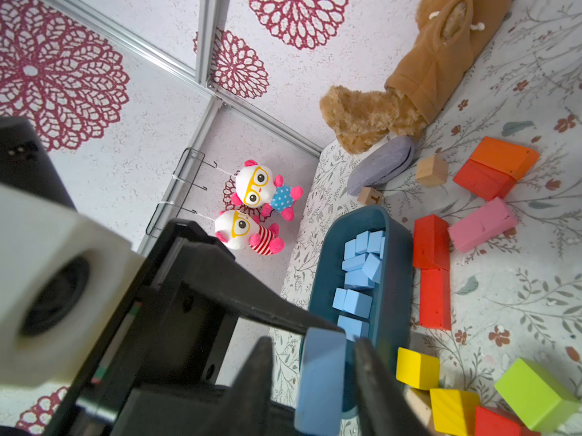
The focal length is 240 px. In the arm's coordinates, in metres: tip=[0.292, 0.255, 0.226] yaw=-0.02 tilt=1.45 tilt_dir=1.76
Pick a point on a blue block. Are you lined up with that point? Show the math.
Blue block: at (319, 398)
Spot straight below the gripper: (336, 358)
Error right in the image ≈ -0.004 m
Error up in the image ≈ -0.013 m
Image right, in the arm's axes = (cos(yaw), sin(yaw)) = (cos(-0.02), sin(-0.02)) = (1.000, -0.020)
Image up, in the arm's axes = (-sin(yaw), cos(yaw)) = (0.020, 1.000)
Move = error right * image right + error up * image up = -0.004 * (1.000, -0.020) + (-0.013) * (0.020, 1.000) = (-0.004, -0.013) m
Target = tip + move = (0.292, 0.255) + (-0.004, -0.013) = (0.288, 0.242) m
Length of the move = sqrt((-0.004)^2 + (-0.013)^2) = 0.014 m
Lined up (within 0.02 m)? 0.014 < 0.02, so yes
